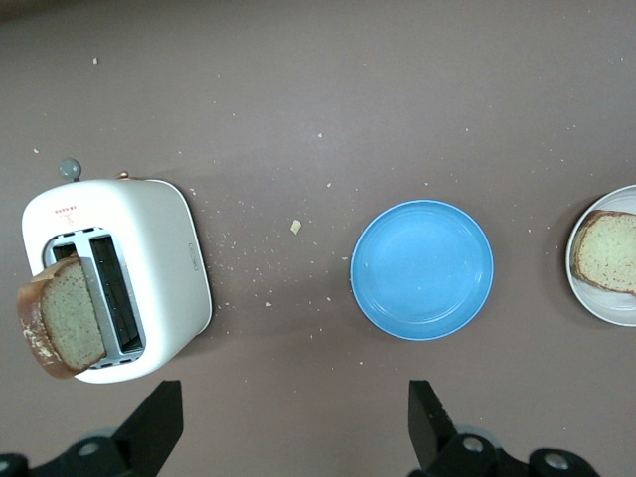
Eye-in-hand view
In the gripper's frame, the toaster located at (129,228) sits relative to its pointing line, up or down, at 5.7 cm up.
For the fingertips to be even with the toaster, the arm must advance 24.2 cm.
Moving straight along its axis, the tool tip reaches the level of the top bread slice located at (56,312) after 18.9 cm.
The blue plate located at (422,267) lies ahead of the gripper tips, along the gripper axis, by 38.7 cm.
